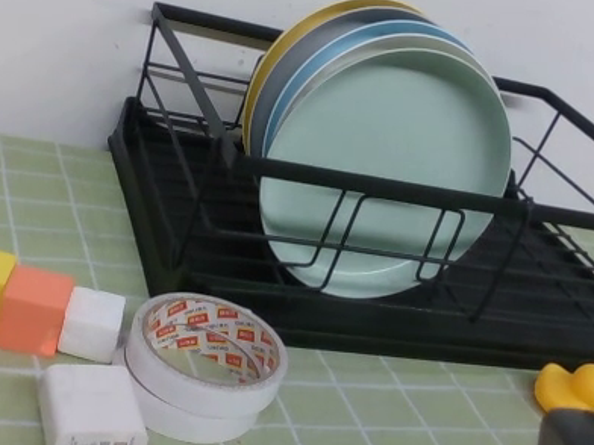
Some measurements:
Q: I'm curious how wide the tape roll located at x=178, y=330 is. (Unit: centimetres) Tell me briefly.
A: Just about 9.0 centimetres.
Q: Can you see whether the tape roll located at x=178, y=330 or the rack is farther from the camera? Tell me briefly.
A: The rack is deeper.
